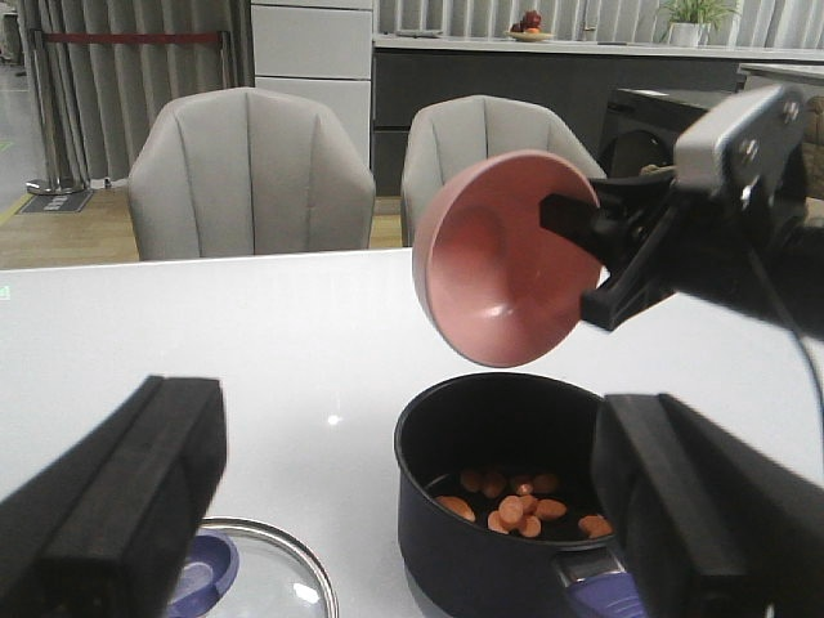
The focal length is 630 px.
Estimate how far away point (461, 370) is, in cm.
64.9
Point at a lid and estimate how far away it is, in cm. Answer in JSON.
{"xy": [281, 582], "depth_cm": 40.1}
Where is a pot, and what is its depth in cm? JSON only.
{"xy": [519, 424], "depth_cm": 48.0}
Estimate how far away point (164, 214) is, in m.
1.155
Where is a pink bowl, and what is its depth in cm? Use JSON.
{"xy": [502, 283], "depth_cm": 41.4}
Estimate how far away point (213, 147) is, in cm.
123.0
